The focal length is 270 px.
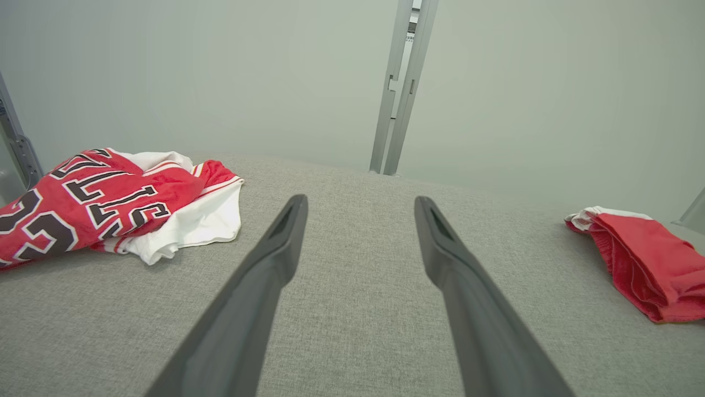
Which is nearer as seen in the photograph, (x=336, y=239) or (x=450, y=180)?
(x=336, y=239)

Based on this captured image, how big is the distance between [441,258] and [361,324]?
16.3 cm

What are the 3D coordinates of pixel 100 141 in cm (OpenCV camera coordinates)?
(-73.4, -14.0, 75.4)

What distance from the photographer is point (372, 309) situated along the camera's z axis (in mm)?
227

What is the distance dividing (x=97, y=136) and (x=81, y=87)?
0.138 m

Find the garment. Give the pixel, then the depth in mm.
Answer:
(650,264), 264 mm

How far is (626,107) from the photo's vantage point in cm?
66.6

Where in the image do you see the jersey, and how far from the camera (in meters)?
[105, 193], 0.245 meters

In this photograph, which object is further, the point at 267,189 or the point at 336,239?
the point at 267,189

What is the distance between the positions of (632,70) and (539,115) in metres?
0.236

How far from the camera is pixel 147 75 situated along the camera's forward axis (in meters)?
0.672

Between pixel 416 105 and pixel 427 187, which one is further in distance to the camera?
pixel 416 105

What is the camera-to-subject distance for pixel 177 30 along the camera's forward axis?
623 mm

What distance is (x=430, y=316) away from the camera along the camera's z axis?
0.227 metres

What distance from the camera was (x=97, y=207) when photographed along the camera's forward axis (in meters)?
0.229

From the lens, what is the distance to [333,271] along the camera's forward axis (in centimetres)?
25.7

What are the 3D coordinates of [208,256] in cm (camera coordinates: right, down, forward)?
(-13.7, 6.4, 25.4)

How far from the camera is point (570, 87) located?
0.653 meters

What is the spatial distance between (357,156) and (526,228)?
0.479 m
